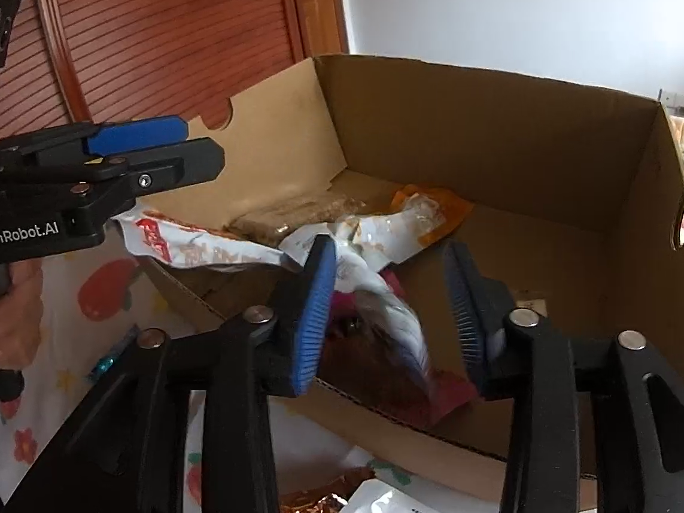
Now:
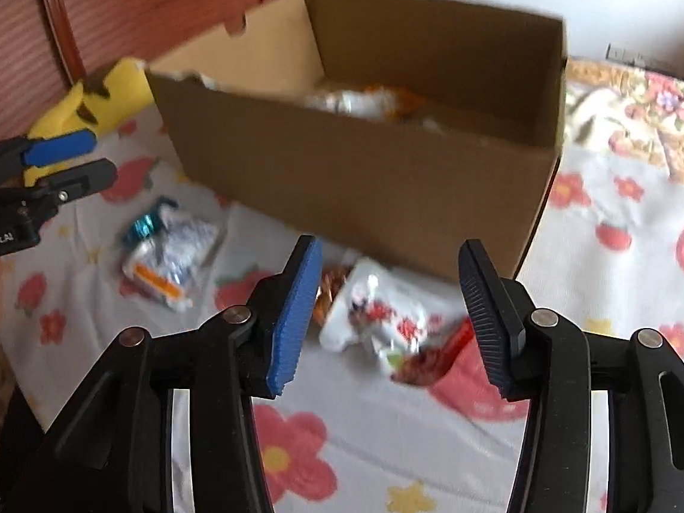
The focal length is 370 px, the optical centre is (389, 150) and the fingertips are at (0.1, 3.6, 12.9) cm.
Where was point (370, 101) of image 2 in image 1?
[398, 222]
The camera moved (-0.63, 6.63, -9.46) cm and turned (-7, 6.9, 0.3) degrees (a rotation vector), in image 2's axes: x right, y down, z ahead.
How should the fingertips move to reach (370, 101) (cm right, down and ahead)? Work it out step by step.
Same point in image 1: (398, 222)
Lens distortion: small
With the camera's turn undone = (398, 222) rotated by (7, -6.9, -0.3) degrees = (354, 176)
Shift in y = 176 − 101 = 75 px
Pixels from centre = 176 − 150 = 26 px
Depth = (focal length × move down − pixels from centre × move ahead) ÷ shift = (370 × 6.63 − 26 × (-9.46)) ÷ 75 = (2453.1 − (-245.96)) ÷ 75 = 2699.06 ÷ 75 = 36.0 cm
Right of the camera = (x − centre x) × depth ÷ focal length = (370 − 389) × 36.0 ÷ 370 = -1.8 cm
Down from the camera = (y − centre y) × depth ÷ focal length = (101 − 150) × 36.0 ÷ 370 = -4.8 cm
From the fingertips = (right, down, depth) − fingertips = (-1.8, -4.8, 36.0) − (0.1, 3.6, 12.9) = (-1.9, -8.4, 23.1) cm
Would closing now pinch that exact spot? no
